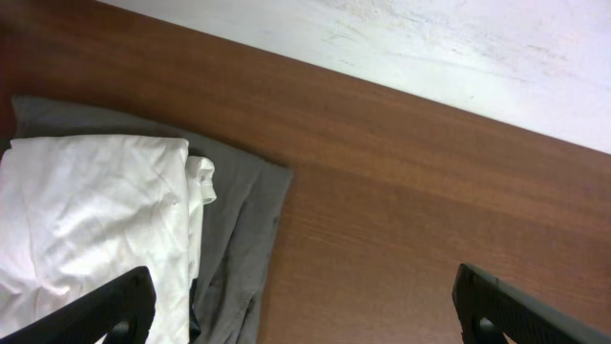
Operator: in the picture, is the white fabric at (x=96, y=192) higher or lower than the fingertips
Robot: higher
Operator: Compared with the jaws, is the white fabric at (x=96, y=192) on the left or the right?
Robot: left
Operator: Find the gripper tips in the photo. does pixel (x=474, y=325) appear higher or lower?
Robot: lower
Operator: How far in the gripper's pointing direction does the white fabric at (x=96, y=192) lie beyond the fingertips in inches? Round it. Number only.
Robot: 7
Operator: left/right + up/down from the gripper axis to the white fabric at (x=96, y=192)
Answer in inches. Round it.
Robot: left: 8, down: 3
